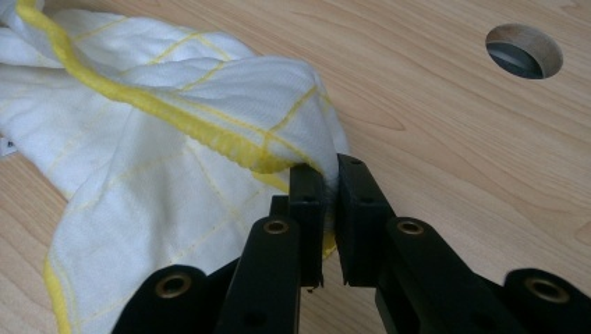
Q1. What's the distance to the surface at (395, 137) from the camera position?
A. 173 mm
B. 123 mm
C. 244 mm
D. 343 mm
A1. A

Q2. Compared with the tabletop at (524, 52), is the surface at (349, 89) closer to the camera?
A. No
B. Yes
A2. B

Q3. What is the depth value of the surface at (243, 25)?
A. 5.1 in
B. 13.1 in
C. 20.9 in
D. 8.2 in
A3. D

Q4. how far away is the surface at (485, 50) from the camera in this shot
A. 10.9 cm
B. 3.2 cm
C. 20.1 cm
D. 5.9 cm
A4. C

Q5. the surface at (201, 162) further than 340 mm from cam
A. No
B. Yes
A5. A

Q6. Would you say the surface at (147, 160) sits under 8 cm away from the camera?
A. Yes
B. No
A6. B

